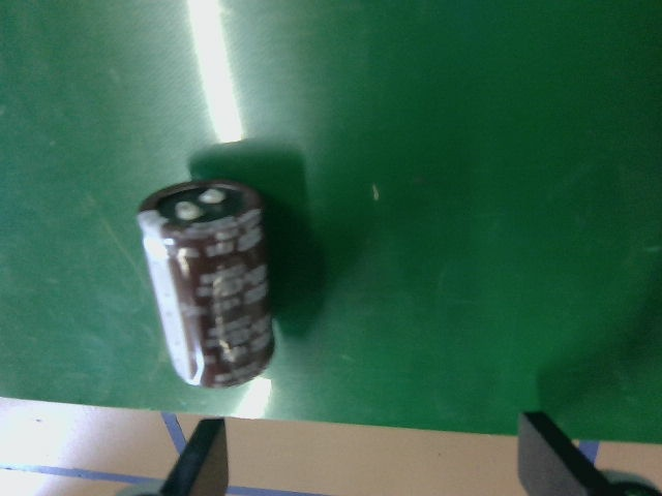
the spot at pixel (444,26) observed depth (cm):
10.1
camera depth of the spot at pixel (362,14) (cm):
10.2
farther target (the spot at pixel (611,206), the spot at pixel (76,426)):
spot at pixel (76,426)
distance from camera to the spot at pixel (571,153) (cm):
10.9
